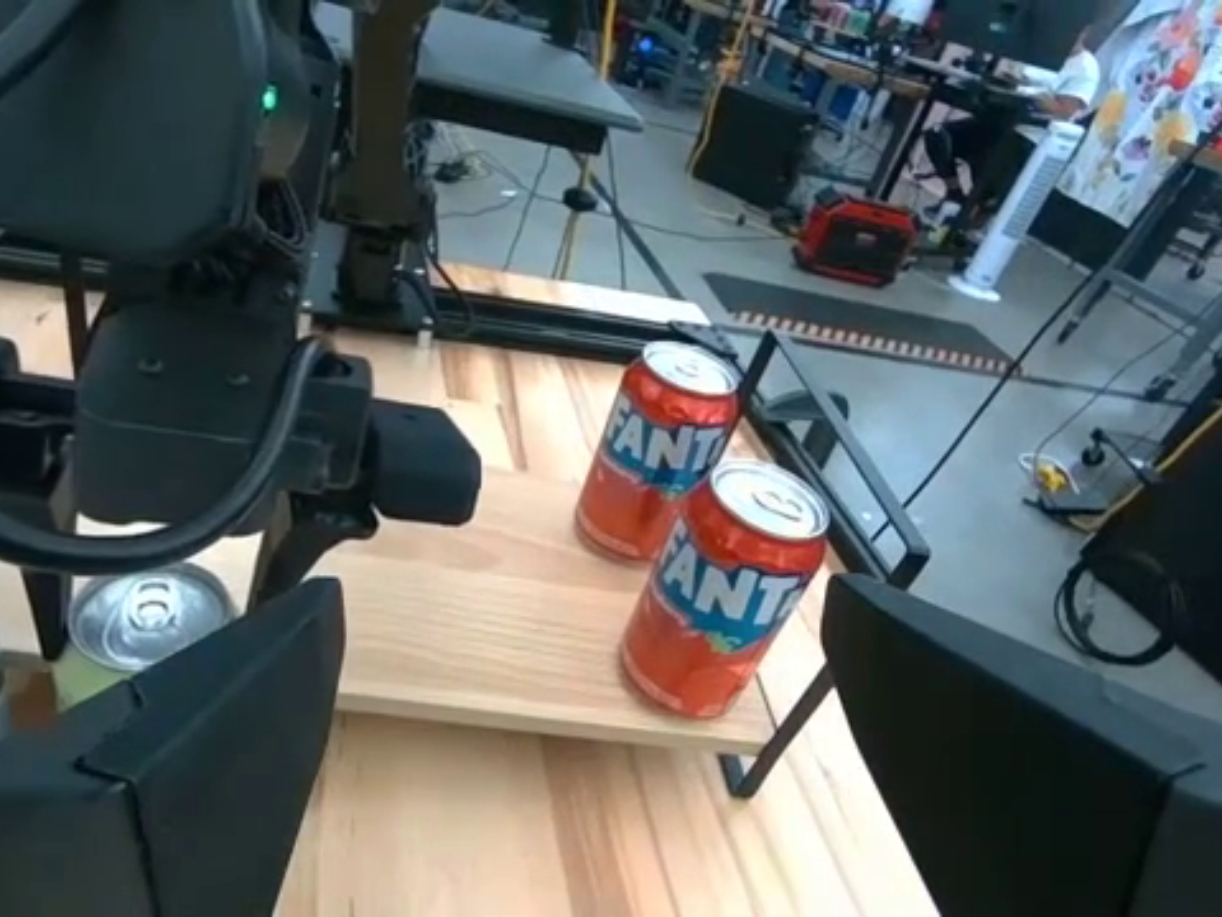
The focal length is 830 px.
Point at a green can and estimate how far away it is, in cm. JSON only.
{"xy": [141, 612], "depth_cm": 29.3}
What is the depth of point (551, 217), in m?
3.480
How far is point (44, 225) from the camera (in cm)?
15.3
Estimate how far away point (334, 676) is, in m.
0.102
